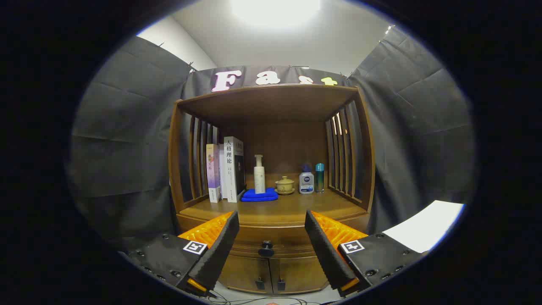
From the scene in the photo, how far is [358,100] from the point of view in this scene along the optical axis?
12.29 inches

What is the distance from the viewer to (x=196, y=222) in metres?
0.294

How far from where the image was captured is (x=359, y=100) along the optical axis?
310mm

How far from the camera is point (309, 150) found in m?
0.649

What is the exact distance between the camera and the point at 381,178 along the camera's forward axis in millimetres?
848

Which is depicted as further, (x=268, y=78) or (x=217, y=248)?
(x=268, y=78)

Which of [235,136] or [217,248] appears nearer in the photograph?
[217,248]

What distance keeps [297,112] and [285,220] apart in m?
0.437

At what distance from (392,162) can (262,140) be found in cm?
101.2

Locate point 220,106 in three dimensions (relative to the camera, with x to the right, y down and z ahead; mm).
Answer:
(-177, -194, 406)

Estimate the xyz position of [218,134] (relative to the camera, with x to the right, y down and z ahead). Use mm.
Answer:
(-279, -133, 645)

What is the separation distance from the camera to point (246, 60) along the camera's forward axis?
6.358 ft

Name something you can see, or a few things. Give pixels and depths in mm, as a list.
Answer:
- white pump bottle (259,174): 540 mm
- squat white bottle (306,182): 549 mm
- countertop (297,208): 397 mm
- folded blue cloth (254,197): 476 mm
- small lidded tea bowl (284,185): 546 mm
- dark round drawer knob (266,248): 266 mm

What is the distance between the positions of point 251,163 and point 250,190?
16.1 cm

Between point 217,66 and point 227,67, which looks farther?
point 217,66

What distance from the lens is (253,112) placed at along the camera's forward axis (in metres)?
0.485

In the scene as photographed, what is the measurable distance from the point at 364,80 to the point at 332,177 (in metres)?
1.507

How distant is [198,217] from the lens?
0.305 meters
